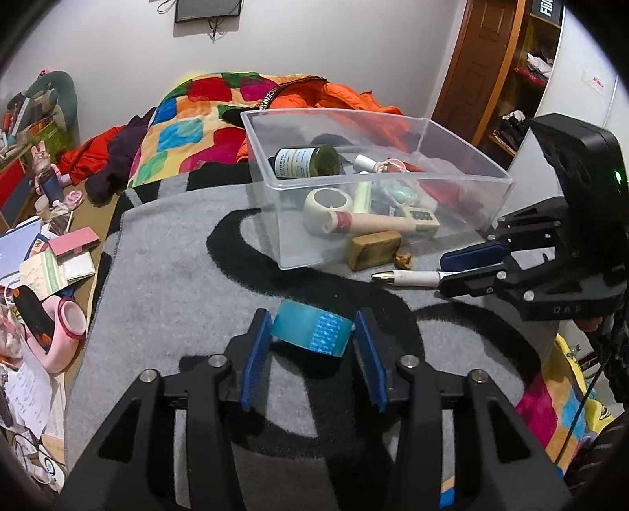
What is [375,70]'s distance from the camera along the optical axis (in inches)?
59.87

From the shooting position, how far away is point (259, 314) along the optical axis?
0.11 metres

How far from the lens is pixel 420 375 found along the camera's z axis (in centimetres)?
6.6

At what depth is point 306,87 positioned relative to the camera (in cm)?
48.6

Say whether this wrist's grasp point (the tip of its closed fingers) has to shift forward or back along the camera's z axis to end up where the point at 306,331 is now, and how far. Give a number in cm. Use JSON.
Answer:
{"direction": "back", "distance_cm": 3.1}

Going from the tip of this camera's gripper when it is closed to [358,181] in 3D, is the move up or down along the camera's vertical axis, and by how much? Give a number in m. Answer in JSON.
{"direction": "up", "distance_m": 0.074}

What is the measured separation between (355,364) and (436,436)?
8.3 cm

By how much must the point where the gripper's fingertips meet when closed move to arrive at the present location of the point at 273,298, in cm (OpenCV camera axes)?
(-2.6, -0.6, 2.0)

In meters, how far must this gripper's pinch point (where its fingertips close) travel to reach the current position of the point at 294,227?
0.05

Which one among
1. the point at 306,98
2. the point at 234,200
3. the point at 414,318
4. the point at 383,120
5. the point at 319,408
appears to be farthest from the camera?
the point at 306,98

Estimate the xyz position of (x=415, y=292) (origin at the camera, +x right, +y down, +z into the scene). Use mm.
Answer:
(74, 28, 164)

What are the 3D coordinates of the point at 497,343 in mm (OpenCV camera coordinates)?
(139, 68, 135)

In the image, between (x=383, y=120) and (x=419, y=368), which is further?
(x=383, y=120)

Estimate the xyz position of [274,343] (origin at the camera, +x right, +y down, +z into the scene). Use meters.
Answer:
(-0.022, 0.051, 0.129)

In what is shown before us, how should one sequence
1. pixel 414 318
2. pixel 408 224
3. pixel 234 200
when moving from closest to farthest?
pixel 414 318, pixel 408 224, pixel 234 200

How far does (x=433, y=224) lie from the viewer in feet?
0.62

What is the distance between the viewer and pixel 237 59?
114.1cm

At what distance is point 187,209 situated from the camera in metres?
0.20

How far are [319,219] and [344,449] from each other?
12.8 centimetres

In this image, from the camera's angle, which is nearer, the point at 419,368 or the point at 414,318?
the point at 419,368

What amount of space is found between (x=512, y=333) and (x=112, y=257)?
14.00 inches

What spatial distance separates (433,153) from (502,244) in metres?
0.20

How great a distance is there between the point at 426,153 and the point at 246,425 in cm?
36.8

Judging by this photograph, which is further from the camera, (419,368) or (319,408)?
(319,408)

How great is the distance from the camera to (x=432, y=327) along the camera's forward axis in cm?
14.4

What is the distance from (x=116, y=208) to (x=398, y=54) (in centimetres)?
224.8

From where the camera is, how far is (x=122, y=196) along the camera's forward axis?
19.7 centimetres
